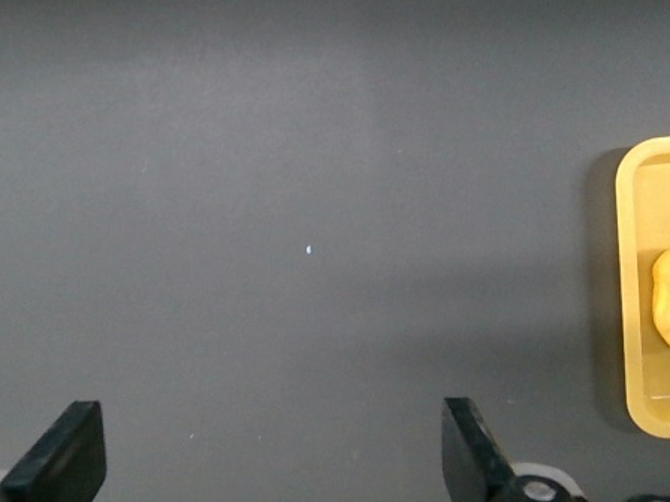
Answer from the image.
From this vantage point, how far off is pixel (557,121)? Report lengths in cm. Format: JSON

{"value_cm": 51.7}

I'm checking: pixel (307,292) further than 25 centimetres from the camera? Format: JSON

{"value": true}

Could you estimate how far pixel (65,200) is from the camera? Report lengths in cm. Format: JSON

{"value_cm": 54.3}

